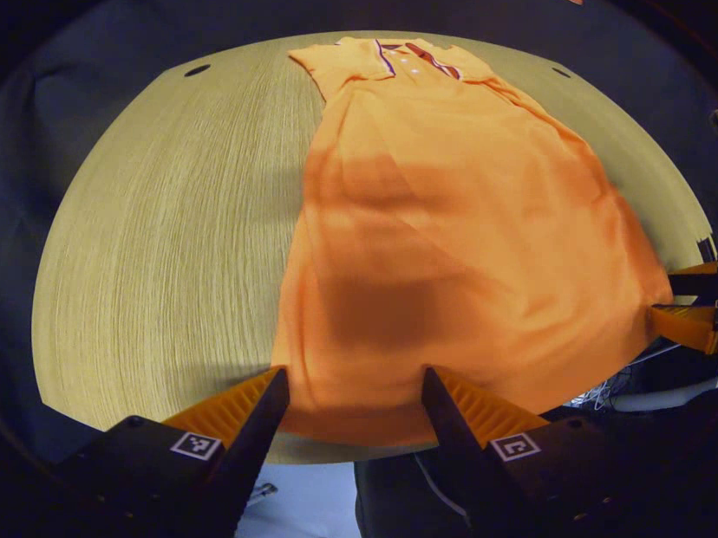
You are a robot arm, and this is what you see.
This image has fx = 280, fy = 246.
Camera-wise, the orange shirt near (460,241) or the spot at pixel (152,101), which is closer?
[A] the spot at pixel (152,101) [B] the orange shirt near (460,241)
B
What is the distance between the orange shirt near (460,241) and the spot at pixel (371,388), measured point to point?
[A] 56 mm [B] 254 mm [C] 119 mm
C
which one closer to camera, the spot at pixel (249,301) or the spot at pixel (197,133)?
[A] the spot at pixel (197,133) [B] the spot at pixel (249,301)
B
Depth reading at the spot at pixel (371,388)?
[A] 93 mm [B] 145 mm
B
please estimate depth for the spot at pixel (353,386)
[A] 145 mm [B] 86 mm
A
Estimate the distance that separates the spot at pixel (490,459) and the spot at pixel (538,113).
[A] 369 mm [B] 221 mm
A
